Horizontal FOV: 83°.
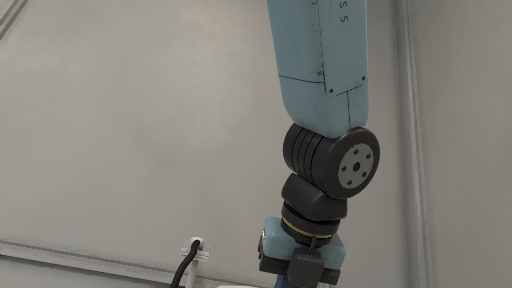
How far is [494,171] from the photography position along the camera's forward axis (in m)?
0.64

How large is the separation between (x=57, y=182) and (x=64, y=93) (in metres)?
0.28

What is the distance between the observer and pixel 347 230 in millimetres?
851

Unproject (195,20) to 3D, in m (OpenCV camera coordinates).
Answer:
(-0.222, -0.453, 1.060)

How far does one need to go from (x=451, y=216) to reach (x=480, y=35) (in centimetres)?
48.1

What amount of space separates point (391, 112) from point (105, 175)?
37.86 inches

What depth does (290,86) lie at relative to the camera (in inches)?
11.18

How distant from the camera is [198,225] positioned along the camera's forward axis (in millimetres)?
786

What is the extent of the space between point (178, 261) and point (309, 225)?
54.5cm

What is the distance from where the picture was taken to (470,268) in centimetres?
64.5

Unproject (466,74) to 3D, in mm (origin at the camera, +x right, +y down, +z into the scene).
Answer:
(569, -188, 781)

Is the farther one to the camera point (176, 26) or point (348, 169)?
point (176, 26)

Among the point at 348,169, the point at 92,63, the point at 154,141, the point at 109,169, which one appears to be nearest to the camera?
the point at 348,169

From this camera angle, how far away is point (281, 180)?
2.877ft

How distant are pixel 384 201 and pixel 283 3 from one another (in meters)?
0.82

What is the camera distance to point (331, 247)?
0.33 metres

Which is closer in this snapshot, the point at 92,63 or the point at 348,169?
the point at 348,169

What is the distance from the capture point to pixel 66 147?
807 mm

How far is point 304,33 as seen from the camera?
23.7 centimetres

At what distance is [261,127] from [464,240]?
0.60 m

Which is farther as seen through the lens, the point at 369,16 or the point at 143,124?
the point at 369,16

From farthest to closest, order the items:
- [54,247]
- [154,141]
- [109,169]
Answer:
[154,141] > [109,169] > [54,247]

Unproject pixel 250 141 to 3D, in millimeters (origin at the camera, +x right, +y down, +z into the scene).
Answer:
(-17, -8, 910)
